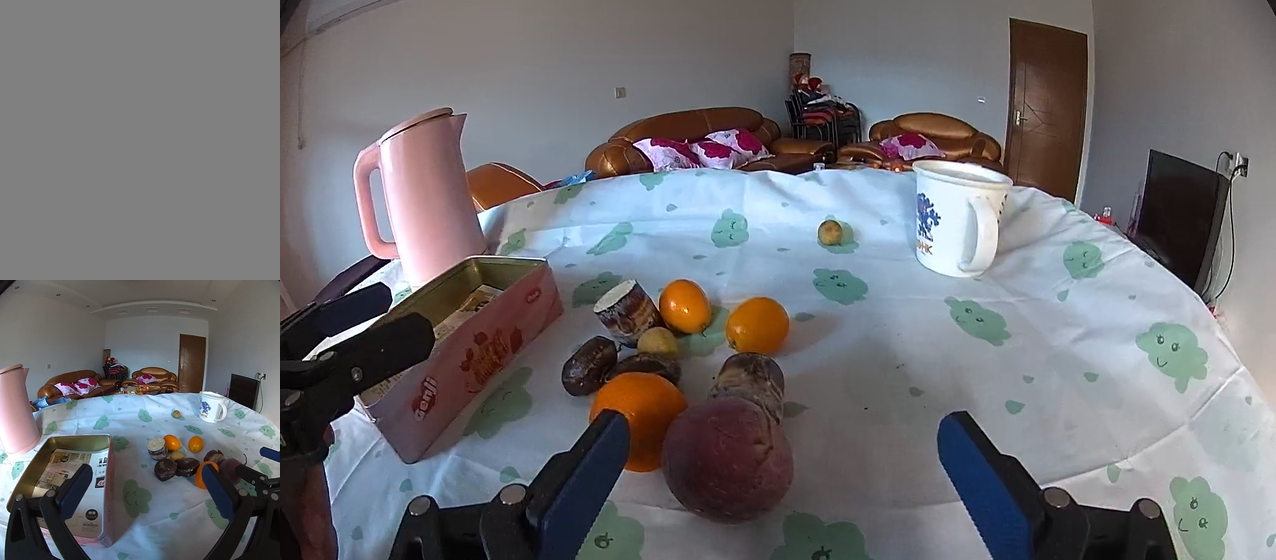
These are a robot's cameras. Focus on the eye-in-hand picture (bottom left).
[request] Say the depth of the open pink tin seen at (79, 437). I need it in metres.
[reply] 0.253 m
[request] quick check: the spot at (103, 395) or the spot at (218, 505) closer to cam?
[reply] The spot at (218, 505)
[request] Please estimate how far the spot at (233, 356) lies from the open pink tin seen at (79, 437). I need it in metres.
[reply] 2.763 m
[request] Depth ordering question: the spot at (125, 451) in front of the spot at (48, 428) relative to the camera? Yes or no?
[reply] Yes
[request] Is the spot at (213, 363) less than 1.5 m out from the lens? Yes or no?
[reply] No
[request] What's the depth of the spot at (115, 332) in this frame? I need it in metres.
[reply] 3.907 m
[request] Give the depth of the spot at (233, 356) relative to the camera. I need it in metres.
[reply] 1.827 m
